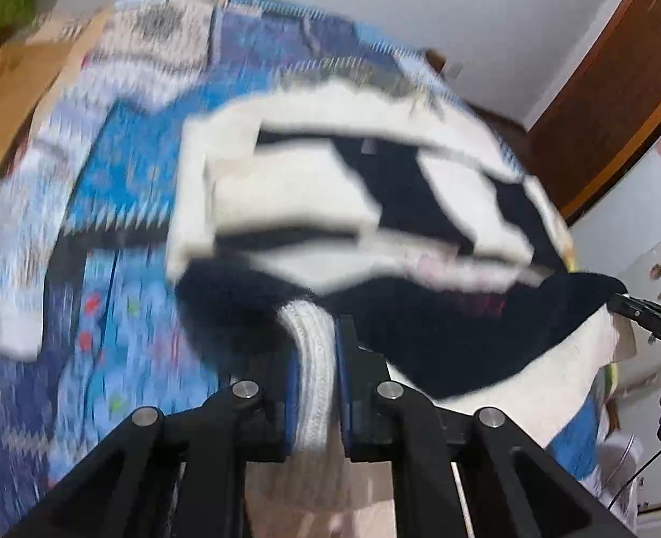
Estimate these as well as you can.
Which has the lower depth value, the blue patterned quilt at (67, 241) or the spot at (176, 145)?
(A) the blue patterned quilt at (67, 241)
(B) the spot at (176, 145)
(A) the blue patterned quilt at (67, 241)
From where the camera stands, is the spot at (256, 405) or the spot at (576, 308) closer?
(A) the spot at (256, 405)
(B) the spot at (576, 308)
(A) the spot at (256, 405)
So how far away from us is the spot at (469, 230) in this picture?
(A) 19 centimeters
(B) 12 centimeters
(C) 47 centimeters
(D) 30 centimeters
(D) 30 centimeters
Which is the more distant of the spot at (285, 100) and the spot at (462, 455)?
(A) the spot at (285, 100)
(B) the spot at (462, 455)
(A) the spot at (285, 100)
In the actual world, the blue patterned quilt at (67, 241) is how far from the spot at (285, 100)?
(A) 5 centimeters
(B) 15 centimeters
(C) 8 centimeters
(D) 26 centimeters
(D) 26 centimeters
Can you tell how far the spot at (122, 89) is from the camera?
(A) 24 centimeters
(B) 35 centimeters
(B) 35 centimeters
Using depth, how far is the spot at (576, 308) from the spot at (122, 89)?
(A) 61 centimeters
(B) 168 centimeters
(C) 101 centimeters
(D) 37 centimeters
(A) 61 centimeters
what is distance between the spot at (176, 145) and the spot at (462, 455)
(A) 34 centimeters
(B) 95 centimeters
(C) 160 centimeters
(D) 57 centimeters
(A) 34 centimeters
